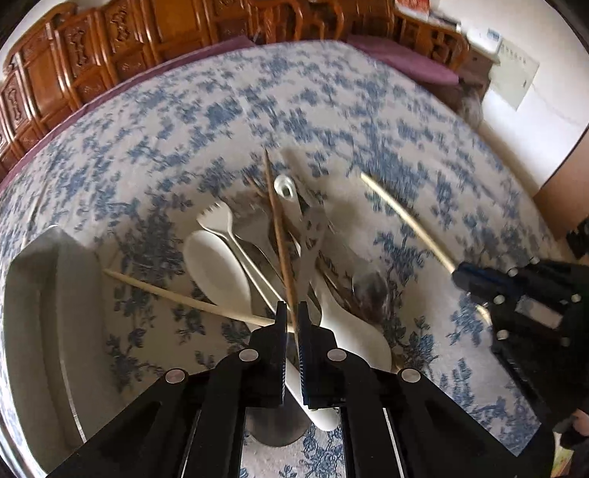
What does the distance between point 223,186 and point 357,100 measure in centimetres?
22.4

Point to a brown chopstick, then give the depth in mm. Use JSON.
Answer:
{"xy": [279, 227], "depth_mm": 167}

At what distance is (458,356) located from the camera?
13.2 cm

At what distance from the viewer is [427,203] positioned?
0.651 ft

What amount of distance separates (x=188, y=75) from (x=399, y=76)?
40.6 centimetres

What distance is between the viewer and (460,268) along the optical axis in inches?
6.02

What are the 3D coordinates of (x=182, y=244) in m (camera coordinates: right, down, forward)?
(-0.089, 0.004, 0.174)

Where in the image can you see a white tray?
[42, 315]

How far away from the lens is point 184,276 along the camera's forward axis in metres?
0.162

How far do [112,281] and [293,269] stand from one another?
156 millimetres

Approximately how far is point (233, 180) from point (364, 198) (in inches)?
4.58

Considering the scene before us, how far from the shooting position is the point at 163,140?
0.791 feet

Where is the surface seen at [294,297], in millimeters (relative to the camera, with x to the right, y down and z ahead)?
(0, 36, 143)

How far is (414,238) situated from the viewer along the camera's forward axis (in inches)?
7.07

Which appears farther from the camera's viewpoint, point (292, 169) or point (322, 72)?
point (322, 72)

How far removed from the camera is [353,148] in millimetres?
229

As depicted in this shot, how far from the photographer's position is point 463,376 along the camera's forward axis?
0.124 m

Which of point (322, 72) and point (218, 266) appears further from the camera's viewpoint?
point (322, 72)

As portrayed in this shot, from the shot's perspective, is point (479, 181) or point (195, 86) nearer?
point (479, 181)
